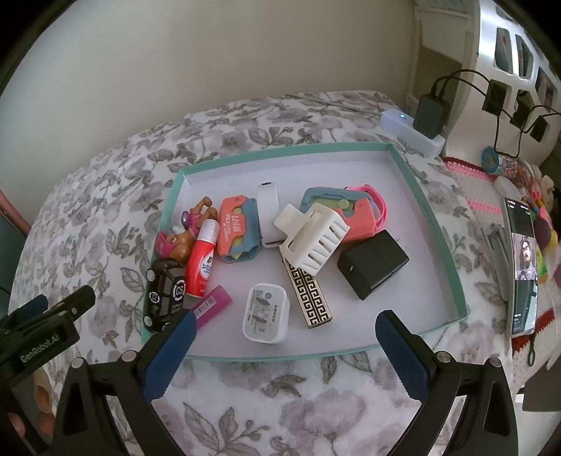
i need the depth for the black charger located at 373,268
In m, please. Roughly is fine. around 0.16 m
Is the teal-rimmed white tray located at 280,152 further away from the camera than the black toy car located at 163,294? yes
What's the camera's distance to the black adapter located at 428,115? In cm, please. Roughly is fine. around 22 cm
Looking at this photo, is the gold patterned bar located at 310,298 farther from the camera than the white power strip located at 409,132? no
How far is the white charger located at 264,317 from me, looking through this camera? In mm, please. around 142 mm
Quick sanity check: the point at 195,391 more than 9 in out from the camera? no
